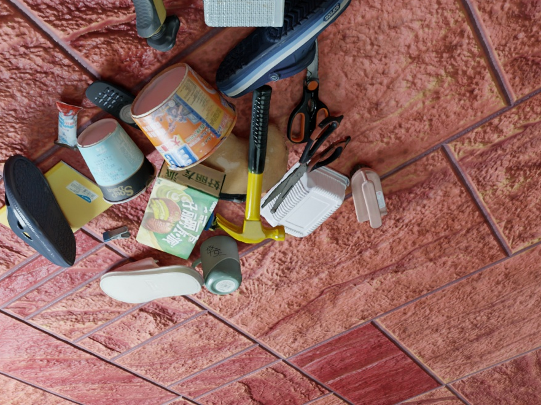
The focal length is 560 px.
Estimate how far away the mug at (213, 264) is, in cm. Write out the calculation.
Edges: (218, 235), (218, 294)
Real size across the view ≈ 12.9 cm
Apparent size = 294 - 235 = 59 px
Distance from the camera = focal length · real size / apparent size = 560 · 12.9 / 59 = 122.4 cm
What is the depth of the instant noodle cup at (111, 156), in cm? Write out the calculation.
Edges: (97, 120), (136, 197)
Real size across the view ≈ 14.9 cm
Apparent size = √((136 - 97)² + (197 - 120)²) = 86 px
Distance from the camera = focal length · real size / apparent size = 560 · 14.9 / 86 = 97.0 cm
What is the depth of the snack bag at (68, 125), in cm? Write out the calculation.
Edges: (69, 104), (64, 146)
Real size across the view ≈ 7.3 cm
Apparent size = √((69 - 64)² + (146 - 104)²) = 42 px
Distance from the camera = focal length · real size / apparent size = 560 · 7.3 / 42 = 97.3 cm
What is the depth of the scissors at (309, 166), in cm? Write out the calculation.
Edges: (342, 115), (272, 212)
Real size across the view ≈ 22.4 cm
Apparent size = √((342 - 272)² + (212 - 115)²) = 120 px
Distance from the camera = focal length · real size / apparent size = 560 · 22.4 / 120 = 104.5 cm
